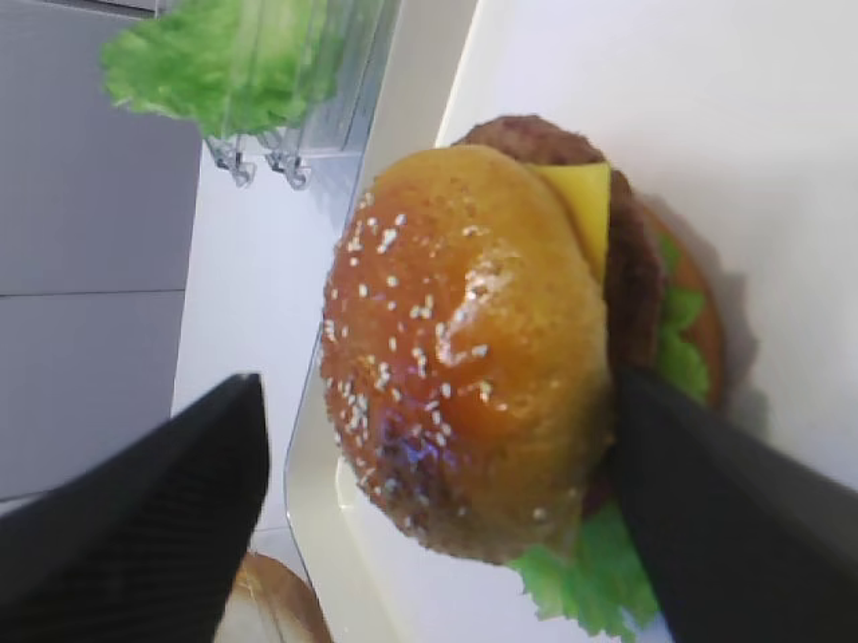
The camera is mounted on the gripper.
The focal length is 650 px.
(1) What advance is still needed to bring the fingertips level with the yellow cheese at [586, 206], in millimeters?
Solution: 20 mm
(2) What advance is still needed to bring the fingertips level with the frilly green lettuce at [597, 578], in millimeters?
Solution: 25 mm
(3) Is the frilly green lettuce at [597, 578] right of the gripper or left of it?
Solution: right
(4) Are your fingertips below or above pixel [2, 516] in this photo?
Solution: above
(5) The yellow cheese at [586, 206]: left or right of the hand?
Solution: right
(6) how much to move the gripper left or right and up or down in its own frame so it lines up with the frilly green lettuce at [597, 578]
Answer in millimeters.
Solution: right: 41 mm / down: 57 mm
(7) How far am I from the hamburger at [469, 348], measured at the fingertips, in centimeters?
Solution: 2.1 cm
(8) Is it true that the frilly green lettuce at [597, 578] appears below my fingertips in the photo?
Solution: yes
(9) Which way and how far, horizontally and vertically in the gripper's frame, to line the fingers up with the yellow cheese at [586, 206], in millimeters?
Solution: right: 29 mm / up: 39 mm
